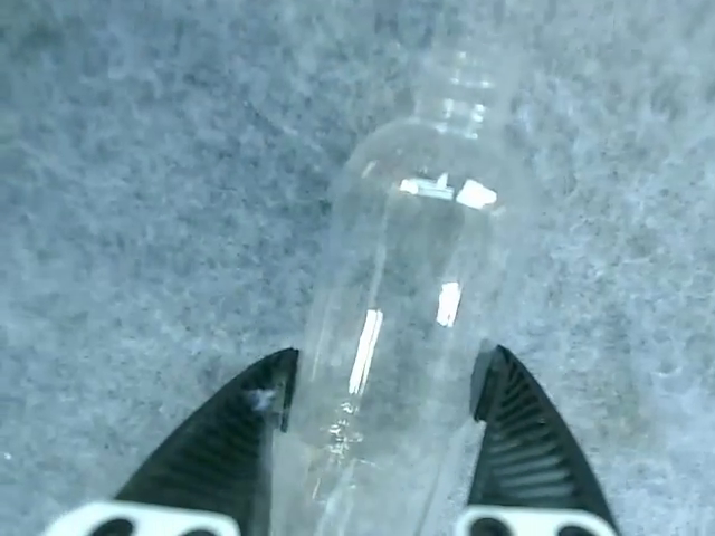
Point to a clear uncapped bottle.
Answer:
(413, 257)

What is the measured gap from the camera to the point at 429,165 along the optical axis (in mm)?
115

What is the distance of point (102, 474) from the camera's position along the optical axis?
139mm

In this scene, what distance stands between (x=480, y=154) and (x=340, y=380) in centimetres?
6.7

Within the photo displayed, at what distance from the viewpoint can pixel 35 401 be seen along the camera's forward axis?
13.2cm

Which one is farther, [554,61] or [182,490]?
[554,61]

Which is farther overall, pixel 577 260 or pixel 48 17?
pixel 577 260

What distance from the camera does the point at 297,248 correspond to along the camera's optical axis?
12.5 cm

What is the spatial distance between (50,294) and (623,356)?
0.150 meters

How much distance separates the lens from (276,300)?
12.9 centimetres

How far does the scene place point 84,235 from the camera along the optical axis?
0.121m

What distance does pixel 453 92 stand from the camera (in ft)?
0.387

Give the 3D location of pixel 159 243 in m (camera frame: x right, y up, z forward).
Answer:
(-0.051, 0.006, 0.123)

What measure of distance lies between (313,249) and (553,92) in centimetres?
6.9

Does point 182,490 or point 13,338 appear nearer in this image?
point 182,490

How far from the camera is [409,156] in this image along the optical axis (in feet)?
0.382

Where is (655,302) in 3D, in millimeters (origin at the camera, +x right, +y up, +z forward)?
(76, -9, 136)

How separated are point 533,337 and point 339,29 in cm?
9.1
